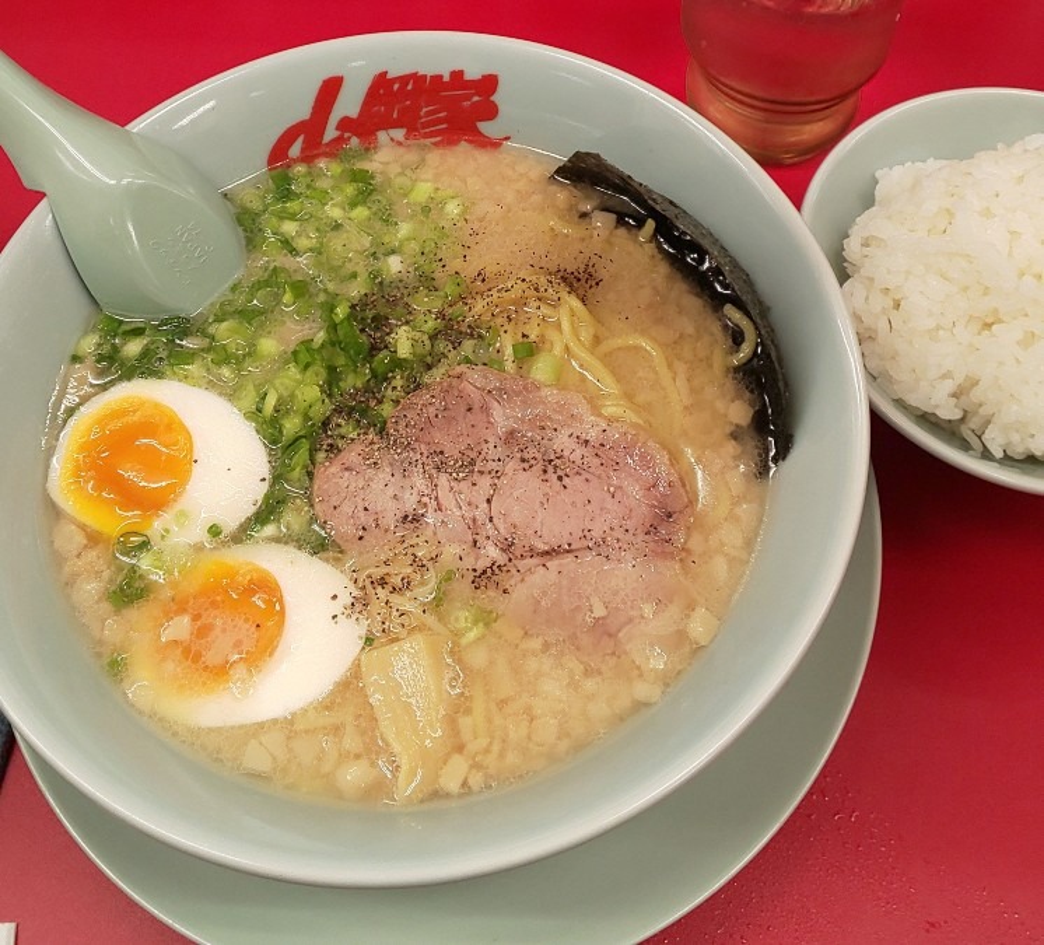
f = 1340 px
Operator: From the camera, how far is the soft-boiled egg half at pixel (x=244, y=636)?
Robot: 29.5 cm
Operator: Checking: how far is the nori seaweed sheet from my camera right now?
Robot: 32.6 cm
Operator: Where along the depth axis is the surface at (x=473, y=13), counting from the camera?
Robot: 41.7 cm
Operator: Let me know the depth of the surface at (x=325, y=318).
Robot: 33.5 cm
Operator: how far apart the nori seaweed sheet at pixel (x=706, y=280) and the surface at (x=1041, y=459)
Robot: 9.1 cm
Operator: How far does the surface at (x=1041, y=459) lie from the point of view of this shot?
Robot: 31.8 cm
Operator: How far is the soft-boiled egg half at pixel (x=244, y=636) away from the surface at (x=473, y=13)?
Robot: 22.2 cm
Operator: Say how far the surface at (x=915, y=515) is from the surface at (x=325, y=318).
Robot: 15.5 cm
